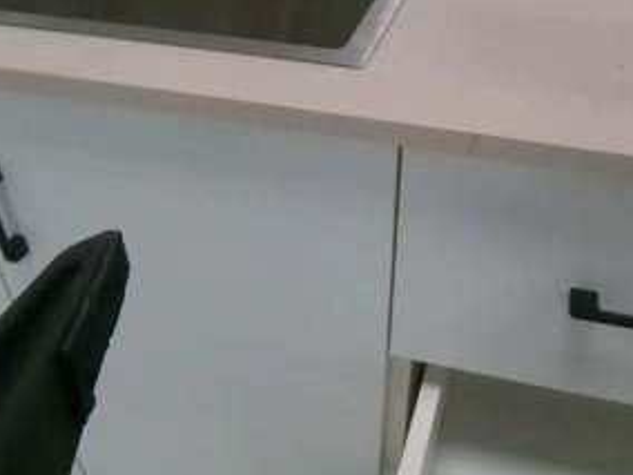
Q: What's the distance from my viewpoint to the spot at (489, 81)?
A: 52.9 centimetres
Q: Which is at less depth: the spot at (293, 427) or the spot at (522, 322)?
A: The spot at (522, 322)
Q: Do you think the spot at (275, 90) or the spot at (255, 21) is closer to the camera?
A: The spot at (275, 90)
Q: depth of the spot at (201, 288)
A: 65.1 centimetres
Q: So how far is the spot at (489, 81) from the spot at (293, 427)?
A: 39.4 centimetres
